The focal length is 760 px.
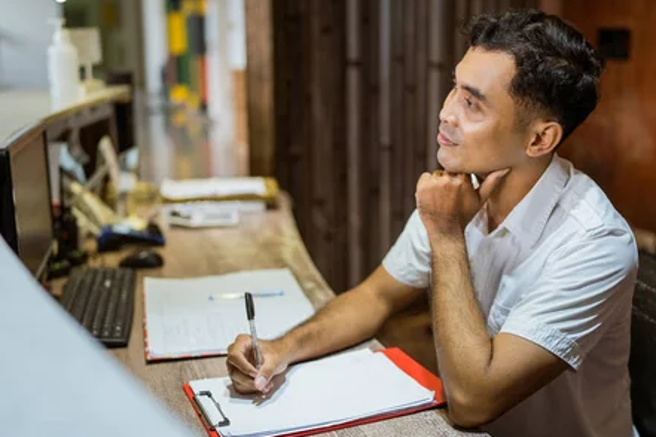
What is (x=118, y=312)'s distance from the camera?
64.1 inches

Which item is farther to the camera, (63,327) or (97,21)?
(97,21)

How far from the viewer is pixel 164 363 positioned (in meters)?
1.38

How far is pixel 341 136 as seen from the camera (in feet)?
11.4

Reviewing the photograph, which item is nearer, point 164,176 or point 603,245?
point 603,245

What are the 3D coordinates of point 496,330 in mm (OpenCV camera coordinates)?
(306, 204, 1375)

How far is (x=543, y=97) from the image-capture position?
1.30 metres

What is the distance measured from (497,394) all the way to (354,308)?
1.43 ft

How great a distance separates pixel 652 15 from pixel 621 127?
1.50 feet

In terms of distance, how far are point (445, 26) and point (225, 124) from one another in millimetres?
7951

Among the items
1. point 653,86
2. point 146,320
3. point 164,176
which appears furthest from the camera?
point 164,176

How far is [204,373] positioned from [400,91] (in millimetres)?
2382

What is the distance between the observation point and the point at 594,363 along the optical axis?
1.35 metres

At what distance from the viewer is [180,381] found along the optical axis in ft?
4.26

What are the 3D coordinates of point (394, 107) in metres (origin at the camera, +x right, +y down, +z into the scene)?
(0.31, -0.51, 3.50)

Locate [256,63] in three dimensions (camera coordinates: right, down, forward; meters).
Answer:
(-0.31, -0.67, 3.28)

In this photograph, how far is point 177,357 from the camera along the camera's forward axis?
1.40 meters

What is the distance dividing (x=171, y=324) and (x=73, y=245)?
780 millimetres

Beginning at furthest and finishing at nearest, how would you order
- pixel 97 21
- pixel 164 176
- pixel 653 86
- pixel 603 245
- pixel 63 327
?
pixel 97 21 > pixel 164 176 > pixel 653 86 > pixel 603 245 > pixel 63 327

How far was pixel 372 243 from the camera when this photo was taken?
369 centimetres

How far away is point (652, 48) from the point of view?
9.78ft

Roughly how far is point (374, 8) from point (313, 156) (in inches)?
28.0

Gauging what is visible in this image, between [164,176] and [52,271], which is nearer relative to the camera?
[52,271]
